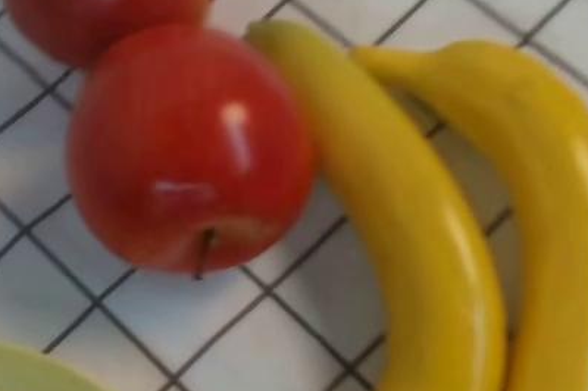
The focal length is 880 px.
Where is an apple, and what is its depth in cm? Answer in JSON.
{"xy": [191, 147], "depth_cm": 25.6}
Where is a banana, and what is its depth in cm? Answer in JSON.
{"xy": [550, 149], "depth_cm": 28.4}
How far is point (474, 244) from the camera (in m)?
0.277
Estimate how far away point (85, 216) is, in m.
0.284
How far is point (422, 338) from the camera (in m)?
0.275
